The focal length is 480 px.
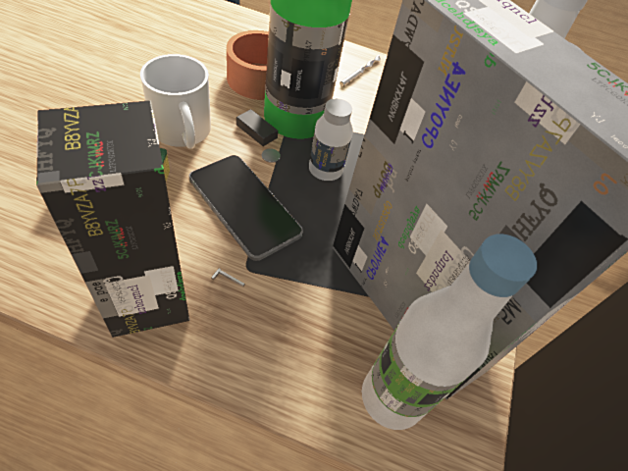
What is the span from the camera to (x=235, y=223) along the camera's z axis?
0.518 meters

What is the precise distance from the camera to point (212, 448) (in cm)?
119.1

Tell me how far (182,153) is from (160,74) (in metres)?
0.098

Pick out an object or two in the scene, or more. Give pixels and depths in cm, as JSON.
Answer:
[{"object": "box", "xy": [114, 210], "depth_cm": 30.4}, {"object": "mug", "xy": [178, 105], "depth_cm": 53.7}, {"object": "bottle", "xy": [445, 335], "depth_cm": 29.5}, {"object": "block", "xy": [257, 128], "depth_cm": 60.2}]

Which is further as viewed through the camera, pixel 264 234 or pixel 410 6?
pixel 264 234

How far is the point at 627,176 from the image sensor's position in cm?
22.5

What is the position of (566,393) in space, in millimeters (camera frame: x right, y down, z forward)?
(541, 339, 1023)

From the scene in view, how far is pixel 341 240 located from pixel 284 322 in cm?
10.4

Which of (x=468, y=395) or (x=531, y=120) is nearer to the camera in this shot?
(x=531, y=120)

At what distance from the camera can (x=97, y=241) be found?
32.3cm

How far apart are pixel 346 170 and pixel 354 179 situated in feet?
0.558

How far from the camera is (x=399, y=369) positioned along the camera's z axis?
0.342 m

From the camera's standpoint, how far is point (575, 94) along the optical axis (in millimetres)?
248

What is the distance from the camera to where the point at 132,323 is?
0.425 metres

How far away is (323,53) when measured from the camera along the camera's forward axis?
1.726ft

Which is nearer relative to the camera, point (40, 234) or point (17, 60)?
point (40, 234)

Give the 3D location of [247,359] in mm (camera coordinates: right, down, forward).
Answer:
(-61, 114, 440)

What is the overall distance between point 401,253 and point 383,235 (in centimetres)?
2.5
